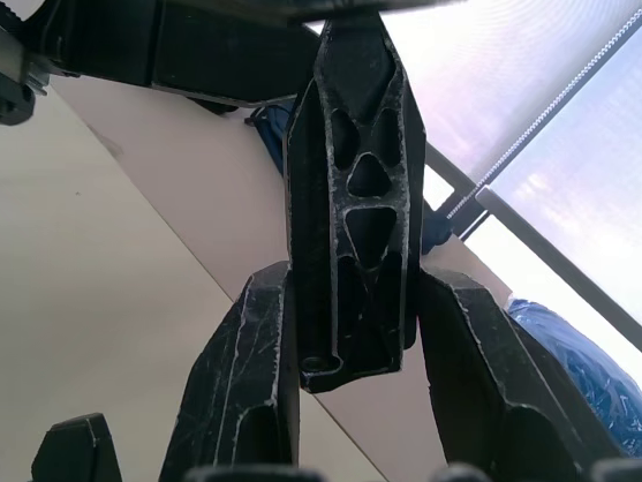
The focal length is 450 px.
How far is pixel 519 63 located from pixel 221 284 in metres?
0.637

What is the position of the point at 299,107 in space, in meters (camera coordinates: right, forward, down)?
(-0.004, 0.082, -0.024)

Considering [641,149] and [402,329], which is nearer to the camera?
[402,329]

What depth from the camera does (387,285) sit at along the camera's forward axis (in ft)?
0.289

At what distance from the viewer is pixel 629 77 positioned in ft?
2.162

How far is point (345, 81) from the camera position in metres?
0.081

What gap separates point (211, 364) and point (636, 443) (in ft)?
1.569

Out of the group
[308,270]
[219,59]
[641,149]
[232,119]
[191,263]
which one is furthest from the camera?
[641,149]

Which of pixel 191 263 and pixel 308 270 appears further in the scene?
pixel 191 263

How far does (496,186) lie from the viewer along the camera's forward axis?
2.507 feet

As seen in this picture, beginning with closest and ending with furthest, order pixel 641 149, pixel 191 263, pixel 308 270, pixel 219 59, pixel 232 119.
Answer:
pixel 308 270 < pixel 219 59 < pixel 191 263 < pixel 232 119 < pixel 641 149

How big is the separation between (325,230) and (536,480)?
5.0cm

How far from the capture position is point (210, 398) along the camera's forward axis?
62 mm

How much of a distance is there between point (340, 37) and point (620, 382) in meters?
0.486

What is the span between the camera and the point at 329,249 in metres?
0.086

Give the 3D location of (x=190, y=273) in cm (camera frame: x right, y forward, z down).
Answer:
(-9.3, 32.9, 2.3)

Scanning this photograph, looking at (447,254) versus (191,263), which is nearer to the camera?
(191,263)

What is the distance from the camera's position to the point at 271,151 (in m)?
0.508

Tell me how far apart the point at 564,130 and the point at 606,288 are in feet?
0.844

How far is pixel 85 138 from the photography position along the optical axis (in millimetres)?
369

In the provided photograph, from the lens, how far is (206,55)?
0.372 ft

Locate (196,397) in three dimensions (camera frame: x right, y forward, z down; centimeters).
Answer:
(-1.7, 6.3, 2.1)

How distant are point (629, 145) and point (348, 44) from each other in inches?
29.97
